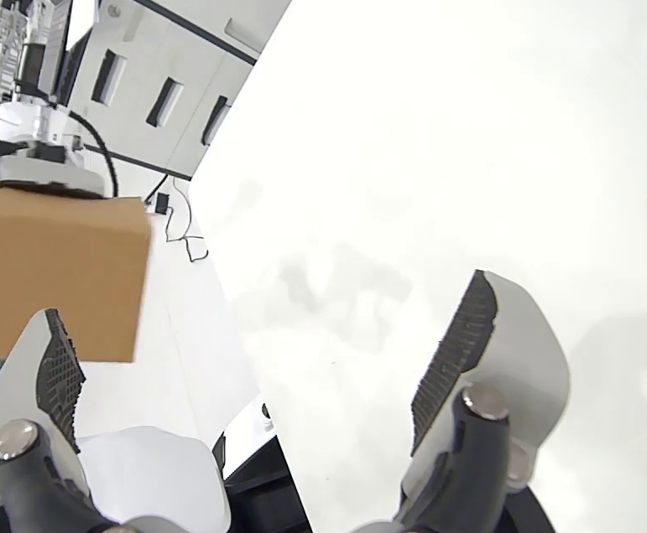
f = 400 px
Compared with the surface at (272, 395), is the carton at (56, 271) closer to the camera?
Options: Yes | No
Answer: Yes
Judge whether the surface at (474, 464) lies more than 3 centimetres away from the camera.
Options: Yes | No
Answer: Yes
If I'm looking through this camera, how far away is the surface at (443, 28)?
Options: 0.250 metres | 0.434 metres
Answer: 0.434 metres
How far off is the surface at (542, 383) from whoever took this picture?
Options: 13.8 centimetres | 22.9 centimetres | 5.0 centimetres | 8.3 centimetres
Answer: 8.3 centimetres
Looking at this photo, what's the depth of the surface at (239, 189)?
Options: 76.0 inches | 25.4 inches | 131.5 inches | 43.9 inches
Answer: 25.4 inches
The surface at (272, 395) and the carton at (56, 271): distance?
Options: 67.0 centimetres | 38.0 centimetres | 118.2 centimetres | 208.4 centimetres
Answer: 38.0 centimetres
